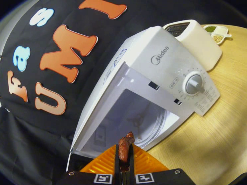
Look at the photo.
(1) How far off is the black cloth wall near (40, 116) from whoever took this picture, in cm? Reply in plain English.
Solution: 73.3 cm from the camera.
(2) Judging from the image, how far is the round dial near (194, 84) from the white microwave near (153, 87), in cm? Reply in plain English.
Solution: I get 7.3 cm.
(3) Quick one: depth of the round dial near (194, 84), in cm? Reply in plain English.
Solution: Around 15.3 cm.
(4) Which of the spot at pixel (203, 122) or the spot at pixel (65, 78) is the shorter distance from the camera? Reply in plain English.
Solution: The spot at pixel (203, 122) is the nearer one.
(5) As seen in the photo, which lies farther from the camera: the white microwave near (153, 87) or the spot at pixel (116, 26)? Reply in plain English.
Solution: The spot at pixel (116, 26) is farther.
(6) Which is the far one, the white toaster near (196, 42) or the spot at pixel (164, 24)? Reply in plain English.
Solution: The more distant is the spot at pixel (164, 24).
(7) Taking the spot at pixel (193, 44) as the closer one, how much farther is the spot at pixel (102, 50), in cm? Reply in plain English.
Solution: Approximately 37.2 cm.
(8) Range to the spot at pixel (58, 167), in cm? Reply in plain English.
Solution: It's 55.5 cm away.
